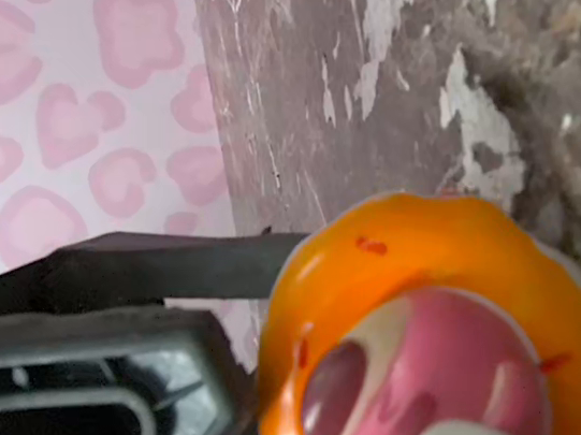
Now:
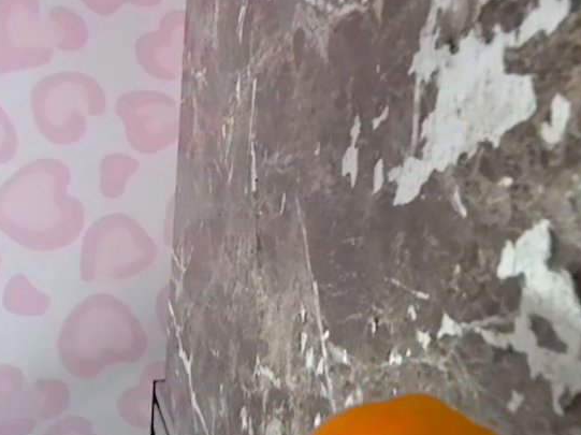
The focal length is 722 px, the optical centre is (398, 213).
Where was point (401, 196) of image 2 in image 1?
[365, 108]
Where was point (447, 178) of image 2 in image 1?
[389, 63]
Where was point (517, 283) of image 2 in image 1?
[455, 123]
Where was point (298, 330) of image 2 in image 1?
hidden
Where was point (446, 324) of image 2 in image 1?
hidden
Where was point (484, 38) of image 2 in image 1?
out of view
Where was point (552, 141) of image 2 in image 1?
out of view
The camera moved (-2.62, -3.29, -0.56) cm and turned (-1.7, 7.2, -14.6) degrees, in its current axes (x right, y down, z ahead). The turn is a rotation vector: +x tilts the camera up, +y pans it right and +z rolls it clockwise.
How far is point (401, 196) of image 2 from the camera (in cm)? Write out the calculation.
Same point in image 1: (365, 108)
Lens distortion: small, but non-square pixels can throw off triangulation
Depth: about 20.1 cm
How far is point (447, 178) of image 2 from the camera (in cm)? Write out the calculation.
Same point in image 1: (389, 63)
Lens distortion: small, but non-square pixels can throw off triangulation
Depth: about 17.7 cm
